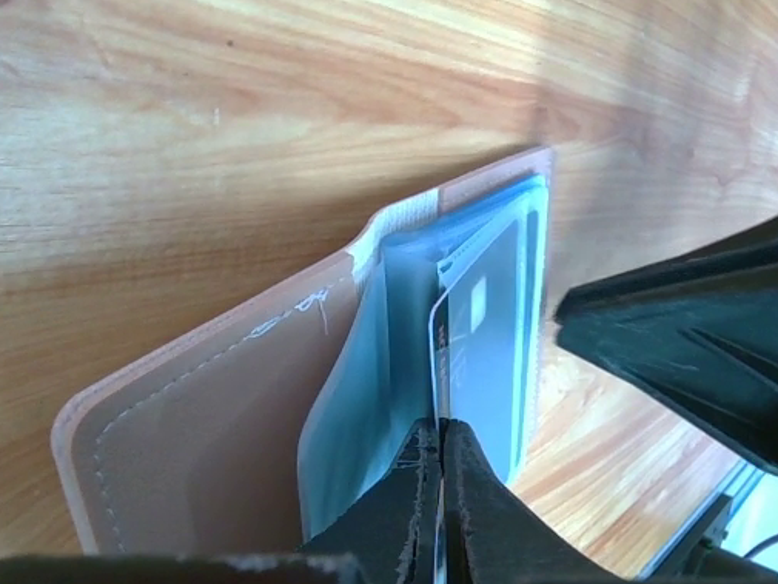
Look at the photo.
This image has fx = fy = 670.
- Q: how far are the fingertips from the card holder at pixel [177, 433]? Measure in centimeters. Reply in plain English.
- 5.9 cm in a straight line.
